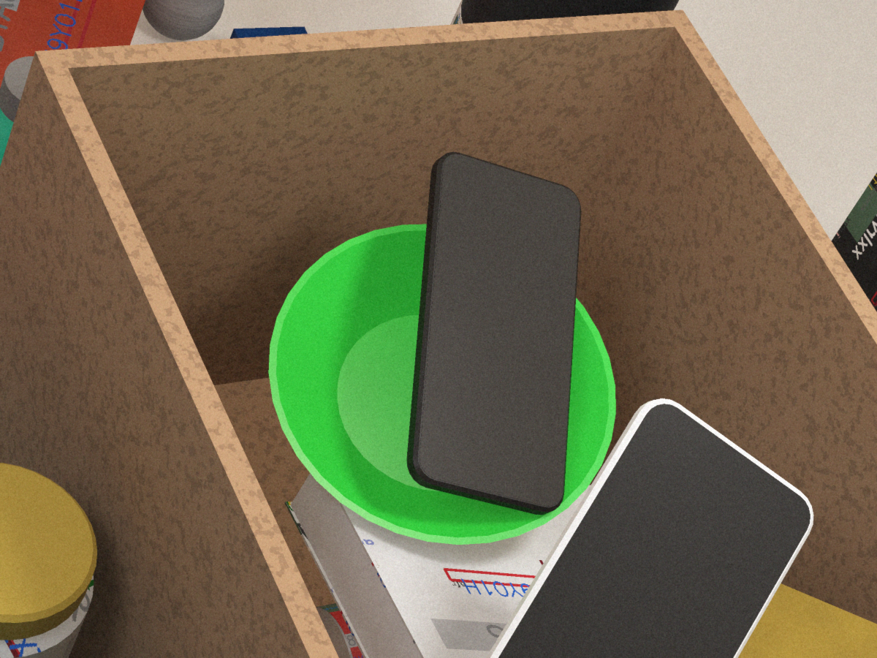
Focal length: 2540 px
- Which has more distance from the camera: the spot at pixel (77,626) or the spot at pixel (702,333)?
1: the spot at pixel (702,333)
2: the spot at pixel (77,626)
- 1
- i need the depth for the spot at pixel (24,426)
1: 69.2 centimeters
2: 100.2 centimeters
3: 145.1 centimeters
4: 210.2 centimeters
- 2
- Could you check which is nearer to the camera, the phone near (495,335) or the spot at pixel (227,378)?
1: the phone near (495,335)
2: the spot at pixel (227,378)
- 1
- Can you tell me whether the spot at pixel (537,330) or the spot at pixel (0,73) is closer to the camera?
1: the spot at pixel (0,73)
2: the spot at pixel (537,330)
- 2
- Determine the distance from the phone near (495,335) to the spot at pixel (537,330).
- 2.0 centimeters
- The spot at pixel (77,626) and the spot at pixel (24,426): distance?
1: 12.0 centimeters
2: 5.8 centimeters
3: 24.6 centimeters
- 1
